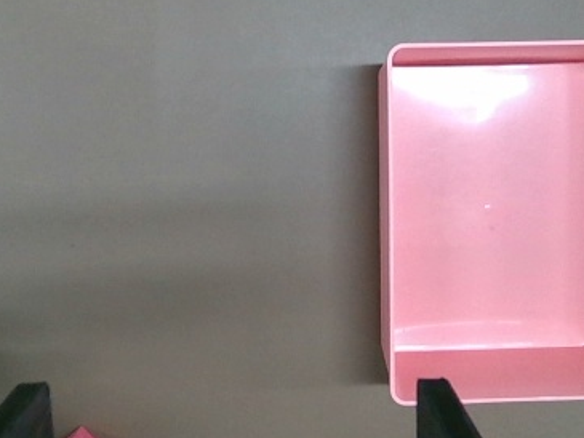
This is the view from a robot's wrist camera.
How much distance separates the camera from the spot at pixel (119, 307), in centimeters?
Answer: Somewhere near 65.7 centimeters.
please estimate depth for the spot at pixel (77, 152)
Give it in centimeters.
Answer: 62.9 centimeters from the camera.
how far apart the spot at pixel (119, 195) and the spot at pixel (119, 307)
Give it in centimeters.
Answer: Around 11.9 centimeters, point to point.
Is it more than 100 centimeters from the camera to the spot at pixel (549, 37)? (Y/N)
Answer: N
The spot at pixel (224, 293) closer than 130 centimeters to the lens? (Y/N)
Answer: Y
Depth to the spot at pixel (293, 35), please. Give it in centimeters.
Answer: That's 61.4 centimeters.
